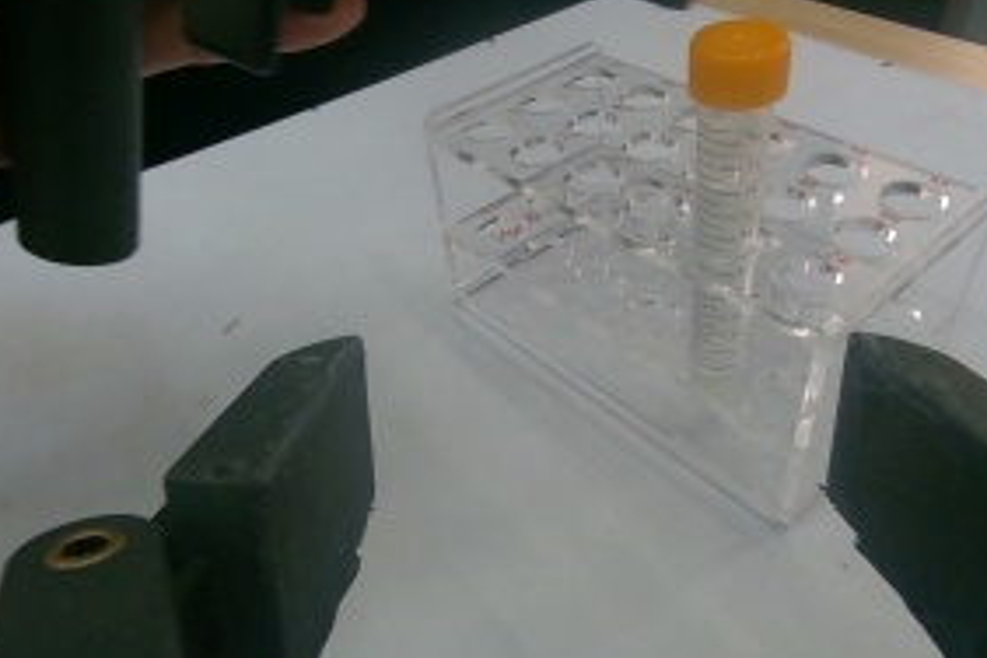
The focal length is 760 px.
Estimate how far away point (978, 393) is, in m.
0.09
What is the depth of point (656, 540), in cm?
21.6
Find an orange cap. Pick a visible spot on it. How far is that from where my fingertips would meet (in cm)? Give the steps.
Where the fingertips would meet: pixel (609, 439), depth ≈ 11.2 cm
Orange cap: pixel (736, 47), depth ≈ 15.4 cm
Ahead = object depth − fingertip depth = 15.4 − 11.2 = 4.2 cm
Right of the fingertips ≈ 2.9 cm
Down from the fingertips ≈ -7.7 cm
Total distance = √(ahead² + right² + down²) = √(4.2² + 2.9² + (-7.7)²) = 9.2 cm
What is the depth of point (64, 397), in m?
0.28
